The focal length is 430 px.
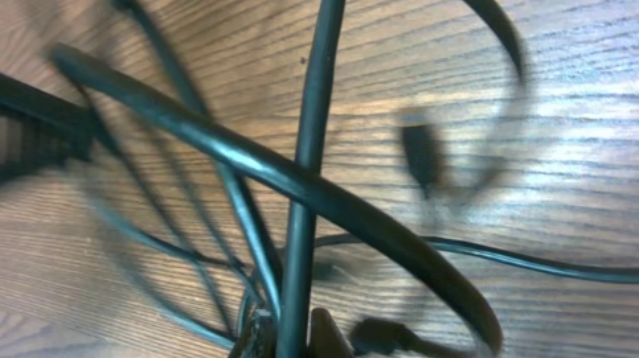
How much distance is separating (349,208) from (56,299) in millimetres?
401

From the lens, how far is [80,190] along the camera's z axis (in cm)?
35.4

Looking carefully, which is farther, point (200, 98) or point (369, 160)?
point (200, 98)

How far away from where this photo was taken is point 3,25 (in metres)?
0.430

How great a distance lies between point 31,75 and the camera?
1.309 ft

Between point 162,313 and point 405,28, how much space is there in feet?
0.812

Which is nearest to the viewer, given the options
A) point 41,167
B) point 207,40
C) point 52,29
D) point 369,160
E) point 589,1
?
point 41,167

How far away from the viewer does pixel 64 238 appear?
367 mm

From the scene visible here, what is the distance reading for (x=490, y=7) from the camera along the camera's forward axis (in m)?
0.193

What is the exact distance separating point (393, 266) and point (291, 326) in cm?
15.2

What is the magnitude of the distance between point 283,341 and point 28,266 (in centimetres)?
42.9

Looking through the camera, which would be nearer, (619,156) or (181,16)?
(619,156)

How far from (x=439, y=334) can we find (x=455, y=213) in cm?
5.8

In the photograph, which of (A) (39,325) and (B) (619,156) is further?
(A) (39,325)

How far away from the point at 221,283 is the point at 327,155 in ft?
0.365

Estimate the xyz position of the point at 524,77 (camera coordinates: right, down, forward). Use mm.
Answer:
(88, -44, 187)

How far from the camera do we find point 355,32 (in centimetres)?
22.7

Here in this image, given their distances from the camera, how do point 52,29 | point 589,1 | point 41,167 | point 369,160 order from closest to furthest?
point 41,167
point 589,1
point 369,160
point 52,29

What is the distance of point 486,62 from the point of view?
19.4cm

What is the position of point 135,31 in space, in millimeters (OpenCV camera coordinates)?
(-140, -113, 319)

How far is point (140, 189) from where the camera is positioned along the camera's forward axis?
1.031ft

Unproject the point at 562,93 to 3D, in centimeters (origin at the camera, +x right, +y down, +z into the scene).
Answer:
(10.0, -3.6, 17.9)

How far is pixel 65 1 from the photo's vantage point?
369 millimetres
